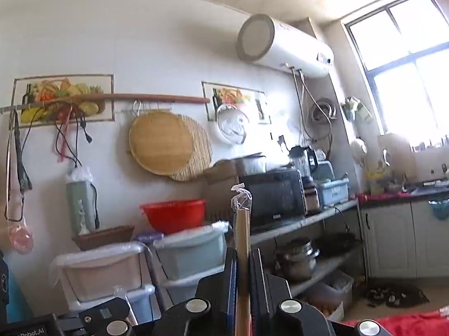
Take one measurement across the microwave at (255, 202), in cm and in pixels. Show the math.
Real size ~ 26.0 cm
Endpoints: (251, 174), (259, 229)
Size in pixels = sqrt((259 - 251)**2 + (229 - 174)**2) = 56 px
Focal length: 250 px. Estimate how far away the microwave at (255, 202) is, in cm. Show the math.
Depth = focal length * real size / size in pixels = 250 * 26.0 / 56 = 116.1 cm
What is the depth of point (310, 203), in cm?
150.3
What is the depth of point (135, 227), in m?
1.17
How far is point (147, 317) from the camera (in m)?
0.85
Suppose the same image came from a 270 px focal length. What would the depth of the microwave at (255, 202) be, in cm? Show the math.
Depth = focal length * real size / size in pixels = 270 * 26.0 / 56 = 125.4 cm
